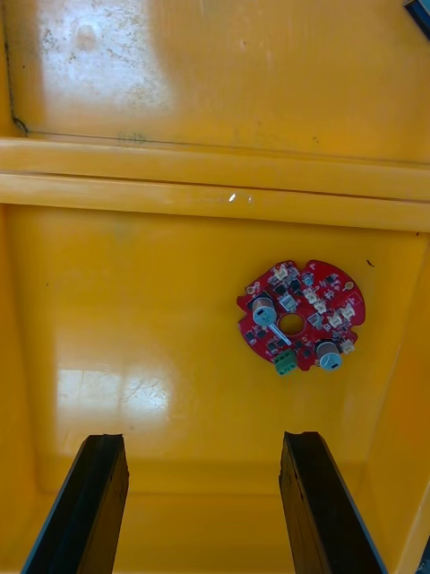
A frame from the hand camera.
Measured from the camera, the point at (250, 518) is 32 centimetres away.
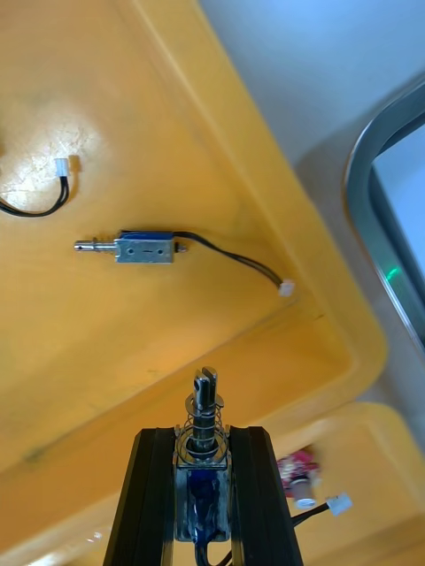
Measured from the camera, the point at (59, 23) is 15 centimetres away.
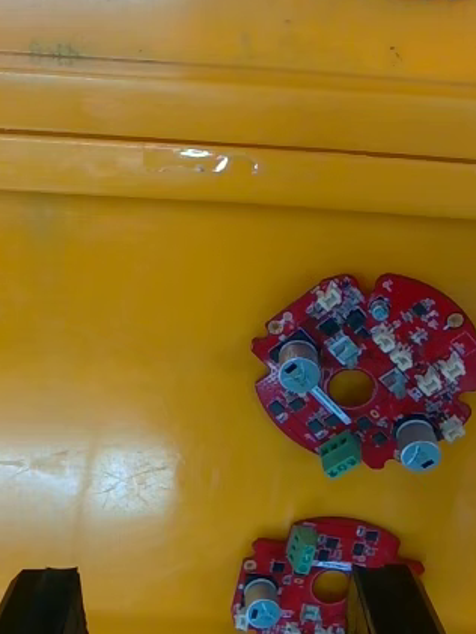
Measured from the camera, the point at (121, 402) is 26 centimetres away.
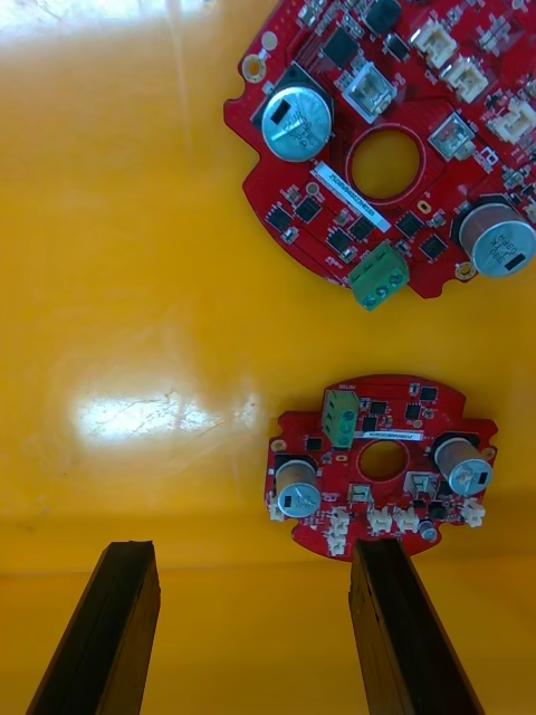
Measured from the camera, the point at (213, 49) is 11 centimetres away.
